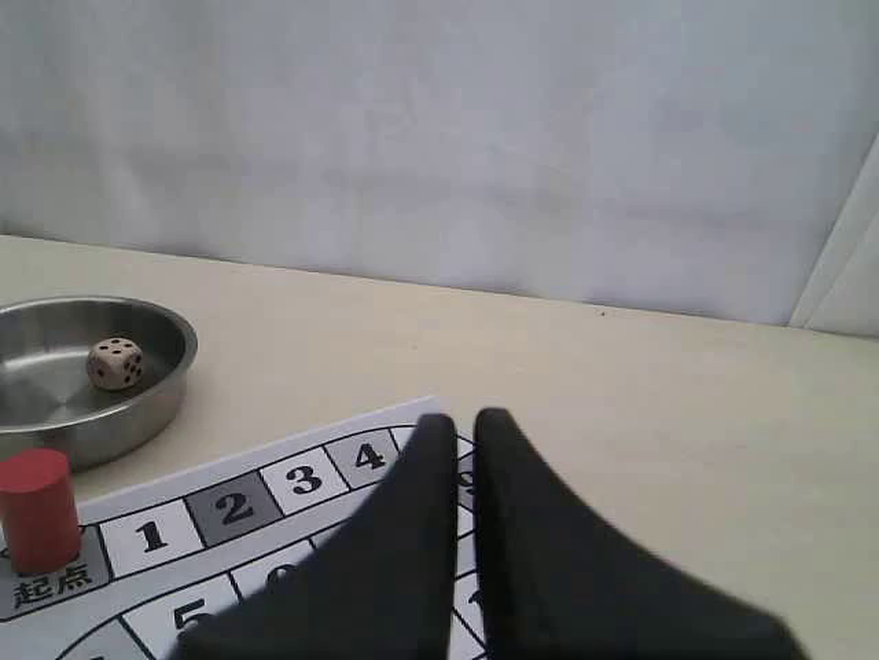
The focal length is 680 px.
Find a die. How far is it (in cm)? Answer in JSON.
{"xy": [116, 362], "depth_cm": 48.8}
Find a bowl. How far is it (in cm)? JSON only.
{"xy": [162, 396], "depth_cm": 44.4}
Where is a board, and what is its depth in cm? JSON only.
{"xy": [206, 475], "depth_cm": 43.2}
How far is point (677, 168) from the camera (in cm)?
63.7
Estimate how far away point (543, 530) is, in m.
0.076
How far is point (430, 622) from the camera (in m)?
0.057
